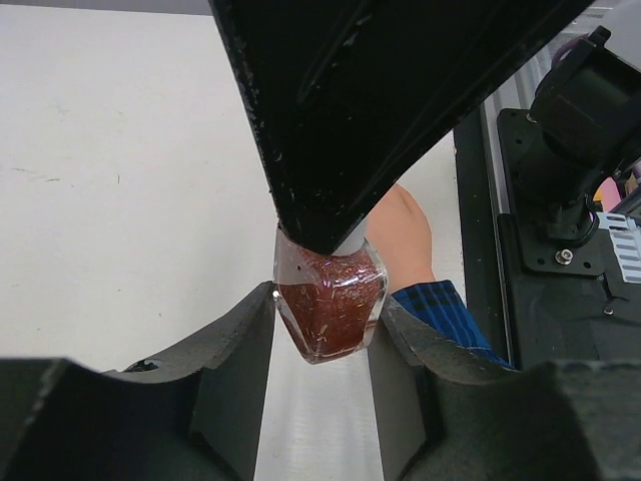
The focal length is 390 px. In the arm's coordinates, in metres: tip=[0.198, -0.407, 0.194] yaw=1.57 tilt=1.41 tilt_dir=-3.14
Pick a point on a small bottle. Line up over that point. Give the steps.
Small bottle: at (331, 296)
Going straight down, the gripper lands at: (318, 291)
Error right in the image ≈ 0.005 m
Error up in the image ≈ -0.021 m
Image right, in the arm's axes = (cos(yaw), sin(yaw)) = (cos(1.57), sin(1.57)) = (0.001, 1.000)
Image up, in the arm's axes = (-sin(yaw), cos(yaw)) = (-1.000, 0.001)
Move = error right * image right + error up * image up = 0.005 * (0.001, 1.000) + (-0.021) * (-1.000, 0.001) = (0.021, 0.005) m
Target = tip + move = (0.198, -0.407) + (0.021, 0.005) = (0.219, -0.402) m
Distance to move = sqrt(0.021^2 + 0.005^2) = 0.022 m
Lined up to begin with (within 0.02 m)? 0.022 >= 0.02, so no
